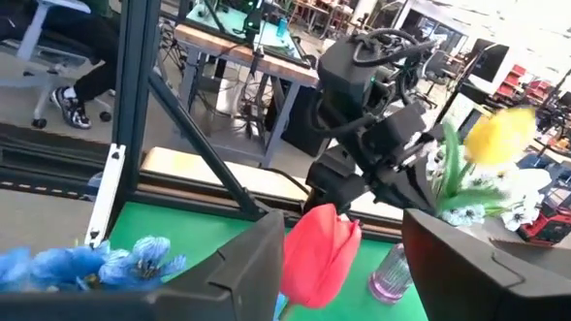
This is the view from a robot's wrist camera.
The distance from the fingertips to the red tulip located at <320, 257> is 0.043 m.
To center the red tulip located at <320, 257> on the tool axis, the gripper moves 0.005 m left and 0.033 m down.
